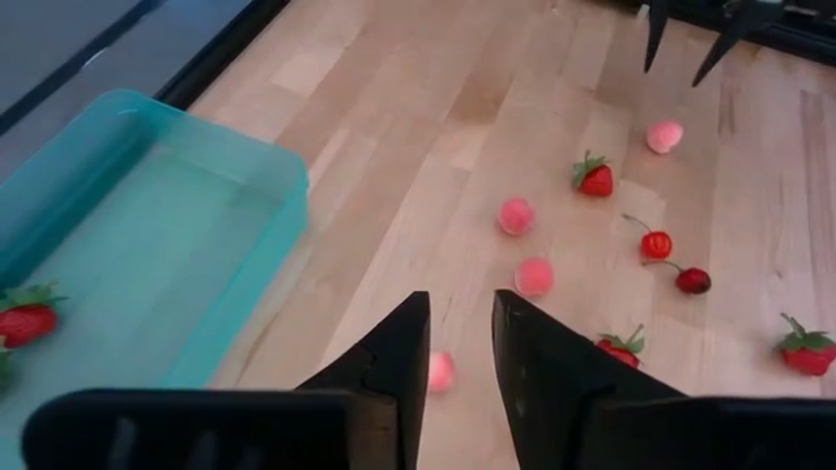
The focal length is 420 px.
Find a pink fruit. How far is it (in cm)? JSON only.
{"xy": [515, 217], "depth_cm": 36.8}
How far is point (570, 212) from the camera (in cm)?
40.1
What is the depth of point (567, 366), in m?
0.067
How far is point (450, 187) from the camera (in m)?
0.403
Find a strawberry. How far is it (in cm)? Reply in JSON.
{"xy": [593, 174], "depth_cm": 39.4}
